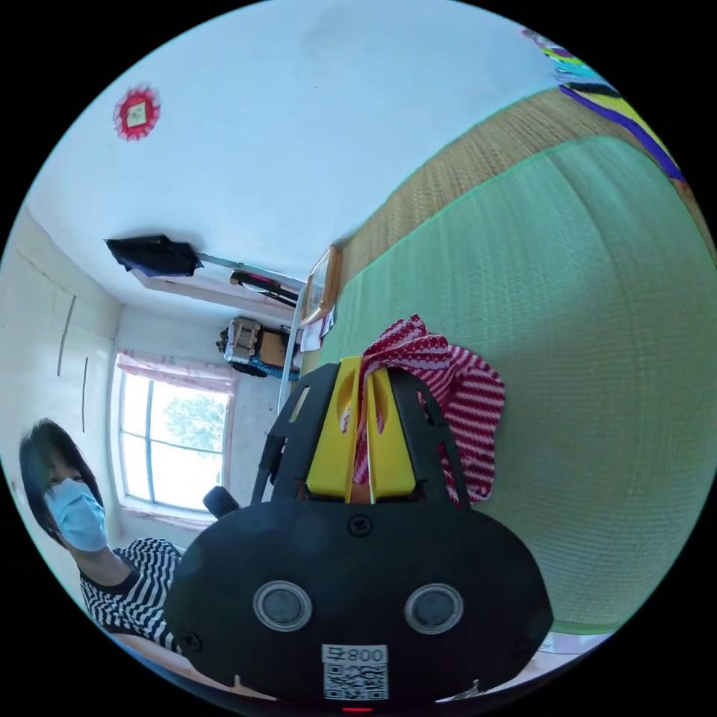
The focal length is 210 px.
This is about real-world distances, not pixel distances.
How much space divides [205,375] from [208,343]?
0.556 metres

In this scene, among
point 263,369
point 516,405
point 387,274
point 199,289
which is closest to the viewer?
point 516,405

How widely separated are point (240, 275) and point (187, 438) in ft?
11.164

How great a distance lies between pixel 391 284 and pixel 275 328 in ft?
9.300

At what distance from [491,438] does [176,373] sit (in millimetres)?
4343

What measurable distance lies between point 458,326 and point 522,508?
15.74 inches

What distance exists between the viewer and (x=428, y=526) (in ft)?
0.148

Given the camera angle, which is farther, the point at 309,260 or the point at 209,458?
the point at 209,458

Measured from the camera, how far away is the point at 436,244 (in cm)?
54.4

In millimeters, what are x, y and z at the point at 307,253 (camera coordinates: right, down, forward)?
(-390, -795, 1331)

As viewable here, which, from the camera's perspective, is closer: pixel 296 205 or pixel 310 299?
pixel 296 205

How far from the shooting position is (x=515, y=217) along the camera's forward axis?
331 millimetres

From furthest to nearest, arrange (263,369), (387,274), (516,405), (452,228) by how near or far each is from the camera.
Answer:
1. (263,369)
2. (387,274)
3. (452,228)
4. (516,405)

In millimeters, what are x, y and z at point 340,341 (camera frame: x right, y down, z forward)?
(-109, -120, 1016)

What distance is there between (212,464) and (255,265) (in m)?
3.794

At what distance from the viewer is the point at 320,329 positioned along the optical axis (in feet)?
4.118

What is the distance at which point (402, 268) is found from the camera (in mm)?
675

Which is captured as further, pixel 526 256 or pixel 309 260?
pixel 309 260

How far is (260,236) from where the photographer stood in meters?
1.147

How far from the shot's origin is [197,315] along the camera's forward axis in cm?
275.6

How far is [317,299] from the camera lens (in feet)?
4.216

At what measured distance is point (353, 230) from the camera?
1080 mm

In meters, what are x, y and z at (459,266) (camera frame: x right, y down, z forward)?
(0.249, -0.255, 0.468)
